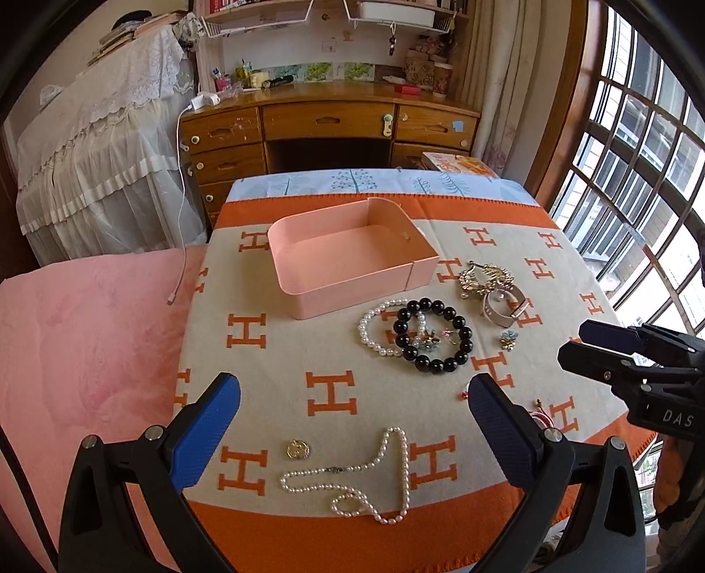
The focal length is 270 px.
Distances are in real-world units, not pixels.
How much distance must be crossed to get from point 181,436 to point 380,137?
107.8cm

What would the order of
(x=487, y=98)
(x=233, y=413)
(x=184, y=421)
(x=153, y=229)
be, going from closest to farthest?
(x=184, y=421)
(x=233, y=413)
(x=487, y=98)
(x=153, y=229)

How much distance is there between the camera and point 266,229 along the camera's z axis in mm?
385

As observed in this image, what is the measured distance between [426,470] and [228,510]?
0.606ft

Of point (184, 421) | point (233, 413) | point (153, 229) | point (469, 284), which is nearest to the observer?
point (184, 421)

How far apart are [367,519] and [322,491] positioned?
0.047 metres

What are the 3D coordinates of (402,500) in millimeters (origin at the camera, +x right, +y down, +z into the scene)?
(46, 176, 186)

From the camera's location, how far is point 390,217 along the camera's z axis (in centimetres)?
36.6

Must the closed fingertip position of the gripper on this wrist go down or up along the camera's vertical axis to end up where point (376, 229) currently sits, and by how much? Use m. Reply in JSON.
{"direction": "up", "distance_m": 0.136}

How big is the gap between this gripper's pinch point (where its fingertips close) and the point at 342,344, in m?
0.149

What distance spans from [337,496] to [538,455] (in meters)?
0.192

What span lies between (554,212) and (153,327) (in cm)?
127.7

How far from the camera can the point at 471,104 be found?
82.7cm

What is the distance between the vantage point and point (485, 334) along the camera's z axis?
0.289 metres

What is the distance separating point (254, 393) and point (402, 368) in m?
0.150

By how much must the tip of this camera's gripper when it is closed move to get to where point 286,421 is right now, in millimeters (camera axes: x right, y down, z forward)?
(-59, 78, 98)

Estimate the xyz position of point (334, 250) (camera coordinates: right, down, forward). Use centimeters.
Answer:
(-2.2, -6.6, 35.9)

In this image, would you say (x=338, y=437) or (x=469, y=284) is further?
(x=469, y=284)

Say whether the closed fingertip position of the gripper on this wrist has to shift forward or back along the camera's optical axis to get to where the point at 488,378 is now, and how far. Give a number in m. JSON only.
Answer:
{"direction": "back", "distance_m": 0.032}

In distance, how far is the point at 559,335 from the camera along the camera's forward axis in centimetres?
28.7

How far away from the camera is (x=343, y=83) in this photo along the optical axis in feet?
3.290

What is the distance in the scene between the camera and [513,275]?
0.348 meters

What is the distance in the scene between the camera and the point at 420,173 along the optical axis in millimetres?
516

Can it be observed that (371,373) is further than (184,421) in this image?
Yes

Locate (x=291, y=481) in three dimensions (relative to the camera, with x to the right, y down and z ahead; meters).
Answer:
(-0.052, 0.160, 0.194)

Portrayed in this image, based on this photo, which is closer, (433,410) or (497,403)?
(497,403)

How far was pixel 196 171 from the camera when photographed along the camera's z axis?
933 millimetres
